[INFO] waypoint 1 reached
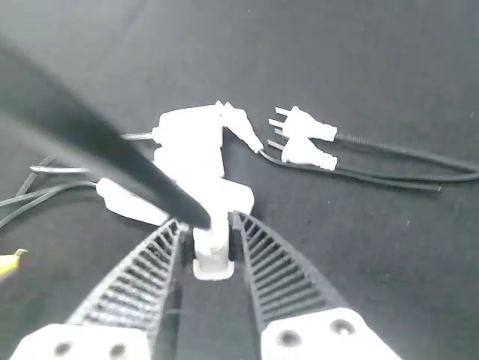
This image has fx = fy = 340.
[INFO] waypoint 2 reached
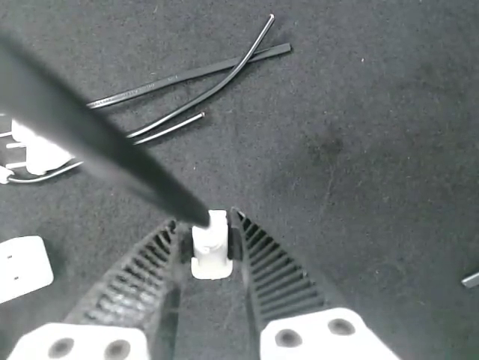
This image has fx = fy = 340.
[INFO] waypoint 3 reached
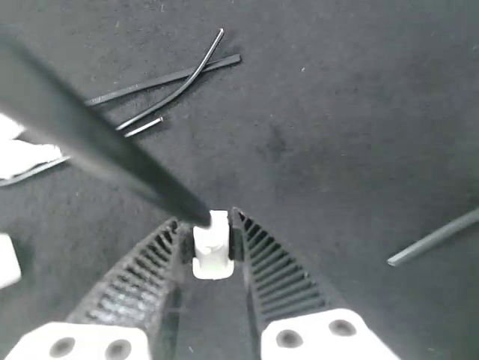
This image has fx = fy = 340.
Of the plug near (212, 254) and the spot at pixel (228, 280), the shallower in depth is the plug near (212, 254).
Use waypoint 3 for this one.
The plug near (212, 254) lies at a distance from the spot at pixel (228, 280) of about 7.9 centimeters.
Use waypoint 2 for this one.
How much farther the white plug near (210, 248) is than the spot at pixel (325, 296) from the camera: 3.1 centimeters.
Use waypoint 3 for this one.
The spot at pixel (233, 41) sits 21.5 centimeters from the camera.
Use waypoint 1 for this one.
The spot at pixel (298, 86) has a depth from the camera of 29.9 centimeters.
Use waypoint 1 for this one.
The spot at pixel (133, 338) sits 7.3 centimeters from the camera.
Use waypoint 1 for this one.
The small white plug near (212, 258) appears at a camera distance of 12.0 centimeters.
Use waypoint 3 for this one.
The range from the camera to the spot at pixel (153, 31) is 22.4 centimeters.
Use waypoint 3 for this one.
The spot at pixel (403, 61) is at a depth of 19.9 centimeters.
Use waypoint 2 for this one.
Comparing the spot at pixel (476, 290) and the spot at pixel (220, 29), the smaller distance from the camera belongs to the spot at pixel (476, 290).
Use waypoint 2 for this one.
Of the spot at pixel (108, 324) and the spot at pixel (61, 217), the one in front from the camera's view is the spot at pixel (108, 324).
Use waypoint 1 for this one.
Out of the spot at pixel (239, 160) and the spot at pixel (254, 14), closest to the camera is the spot at pixel (239, 160).
